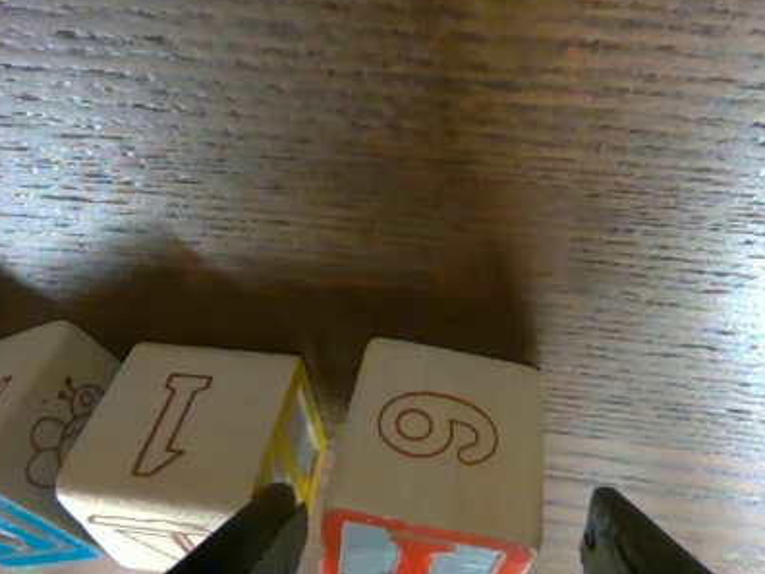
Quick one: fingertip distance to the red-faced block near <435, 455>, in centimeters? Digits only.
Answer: 1.2
